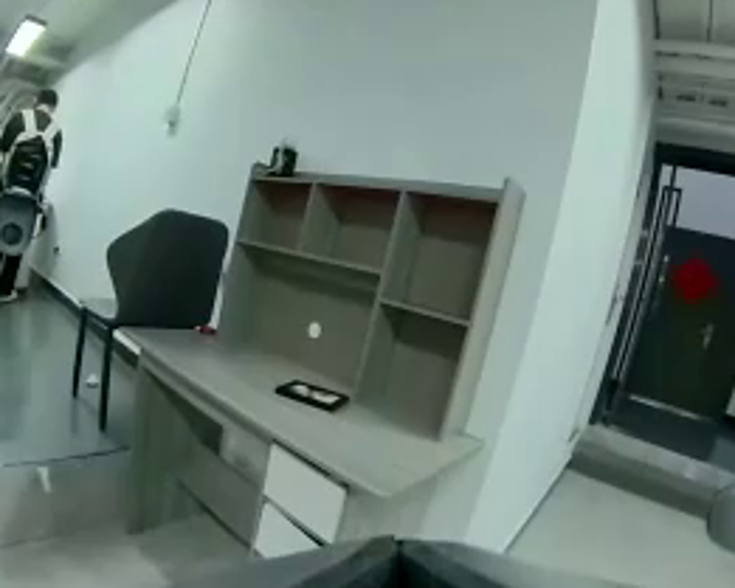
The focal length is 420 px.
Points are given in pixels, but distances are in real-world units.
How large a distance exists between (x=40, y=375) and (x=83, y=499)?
839 mm

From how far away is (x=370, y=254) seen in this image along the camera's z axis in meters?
1.229

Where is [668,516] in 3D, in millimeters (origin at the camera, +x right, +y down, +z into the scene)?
(1903, 1384, 2104)

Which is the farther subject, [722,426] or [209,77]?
[722,426]

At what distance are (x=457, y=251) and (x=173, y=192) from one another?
1567 millimetres

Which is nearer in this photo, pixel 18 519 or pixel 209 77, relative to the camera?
pixel 18 519

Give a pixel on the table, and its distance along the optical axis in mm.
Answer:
[367,437], 845 mm

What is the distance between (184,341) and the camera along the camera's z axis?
48.63 inches

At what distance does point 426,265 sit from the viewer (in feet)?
3.647

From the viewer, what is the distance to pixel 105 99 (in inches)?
113.41

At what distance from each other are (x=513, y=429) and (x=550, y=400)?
0.402 metres

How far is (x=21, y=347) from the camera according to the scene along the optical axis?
1971 mm

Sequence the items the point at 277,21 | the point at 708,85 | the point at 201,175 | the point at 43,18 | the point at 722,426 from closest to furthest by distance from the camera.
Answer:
the point at 277,21, the point at 201,175, the point at 708,85, the point at 722,426, the point at 43,18

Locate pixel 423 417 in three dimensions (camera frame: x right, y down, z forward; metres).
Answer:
(0.143, 0.317, 1.048)

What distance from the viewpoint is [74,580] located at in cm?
94.8

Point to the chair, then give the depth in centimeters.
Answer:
(161, 268), 134.3 centimeters

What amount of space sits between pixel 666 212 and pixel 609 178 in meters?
2.374

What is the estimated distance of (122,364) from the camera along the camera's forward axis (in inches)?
82.82

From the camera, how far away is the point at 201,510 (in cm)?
145.4
